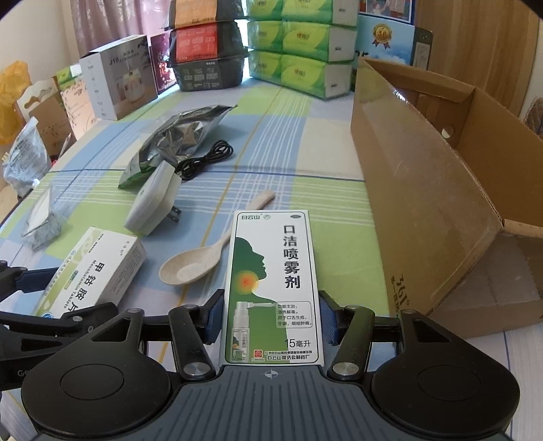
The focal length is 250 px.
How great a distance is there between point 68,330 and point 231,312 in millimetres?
102

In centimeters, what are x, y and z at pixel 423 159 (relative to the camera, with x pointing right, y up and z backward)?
(9.3, 4.6, -13.1)

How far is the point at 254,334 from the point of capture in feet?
0.381

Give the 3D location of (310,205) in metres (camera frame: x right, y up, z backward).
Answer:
(0.042, 0.032, -0.267)

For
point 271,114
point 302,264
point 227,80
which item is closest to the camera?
point 302,264

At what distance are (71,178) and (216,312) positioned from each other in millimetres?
410

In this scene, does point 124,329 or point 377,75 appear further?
point 377,75

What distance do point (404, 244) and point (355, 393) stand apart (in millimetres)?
142

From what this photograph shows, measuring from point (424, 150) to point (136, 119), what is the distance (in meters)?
0.550

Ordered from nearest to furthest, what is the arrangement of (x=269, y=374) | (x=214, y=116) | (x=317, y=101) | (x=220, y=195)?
(x=269, y=374) < (x=220, y=195) < (x=214, y=116) < (x=317, y=101)

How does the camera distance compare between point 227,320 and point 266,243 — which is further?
point 266,243

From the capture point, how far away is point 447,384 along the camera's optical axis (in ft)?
0.140

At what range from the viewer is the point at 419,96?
0.297 meters

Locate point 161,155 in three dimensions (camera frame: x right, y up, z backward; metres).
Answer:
(-0.137, 0.099, -0.288)

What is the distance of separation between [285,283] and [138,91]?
23.59 inches

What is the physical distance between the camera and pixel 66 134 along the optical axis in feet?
2.706

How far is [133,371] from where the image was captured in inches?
1.97

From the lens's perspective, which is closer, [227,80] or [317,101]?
[317,101]

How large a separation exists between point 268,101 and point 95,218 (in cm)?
39.0

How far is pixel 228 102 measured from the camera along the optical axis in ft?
1.557

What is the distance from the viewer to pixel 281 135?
0.368 metres

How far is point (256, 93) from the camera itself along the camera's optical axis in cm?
50.8

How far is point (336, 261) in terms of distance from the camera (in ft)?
0.718
